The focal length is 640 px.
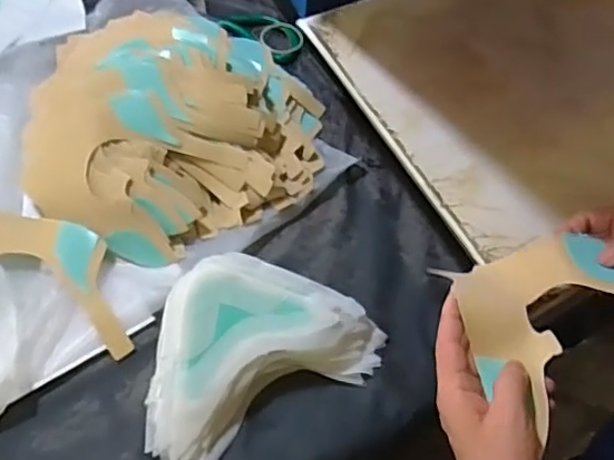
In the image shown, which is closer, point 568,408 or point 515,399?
point 515,399

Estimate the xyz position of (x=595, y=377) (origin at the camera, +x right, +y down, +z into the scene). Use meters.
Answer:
(0.667, 0.339, 1.410)

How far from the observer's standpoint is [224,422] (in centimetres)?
58.4

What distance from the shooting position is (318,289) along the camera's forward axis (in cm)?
60.4

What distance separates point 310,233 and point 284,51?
0.249 m

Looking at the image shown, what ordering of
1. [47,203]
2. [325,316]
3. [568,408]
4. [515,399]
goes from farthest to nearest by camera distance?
[568,408], [47,203], [325,316], [515,399]

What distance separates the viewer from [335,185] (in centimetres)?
71.2

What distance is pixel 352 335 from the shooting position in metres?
0.596

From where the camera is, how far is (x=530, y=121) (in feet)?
2.126

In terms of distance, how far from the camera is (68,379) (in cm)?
61.4

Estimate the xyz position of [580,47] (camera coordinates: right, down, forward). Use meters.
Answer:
(0.302, -0.202, 0.678)

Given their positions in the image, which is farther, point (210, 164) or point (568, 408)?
point (568, 408)

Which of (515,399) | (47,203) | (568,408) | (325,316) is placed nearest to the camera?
(515,399)

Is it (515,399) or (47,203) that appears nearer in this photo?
(515,399)

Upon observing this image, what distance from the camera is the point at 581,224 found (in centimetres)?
49.5

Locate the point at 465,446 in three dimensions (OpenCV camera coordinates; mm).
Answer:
(102, 138, 400)

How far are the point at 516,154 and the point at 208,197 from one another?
326 millimetres

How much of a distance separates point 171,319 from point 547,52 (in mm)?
479

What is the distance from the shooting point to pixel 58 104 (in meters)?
0.646

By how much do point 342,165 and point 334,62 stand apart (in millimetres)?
119

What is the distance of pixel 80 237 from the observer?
647 millimetres

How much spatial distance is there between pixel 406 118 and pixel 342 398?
272 mm

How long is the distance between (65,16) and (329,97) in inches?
12.63
